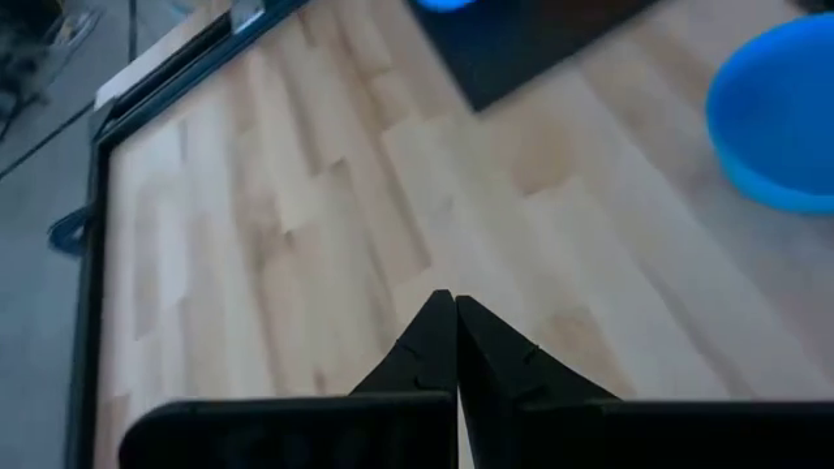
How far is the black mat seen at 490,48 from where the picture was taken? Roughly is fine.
40 centimetres
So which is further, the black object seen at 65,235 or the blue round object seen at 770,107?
the black object
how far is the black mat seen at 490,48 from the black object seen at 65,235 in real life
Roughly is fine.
59 centimetres
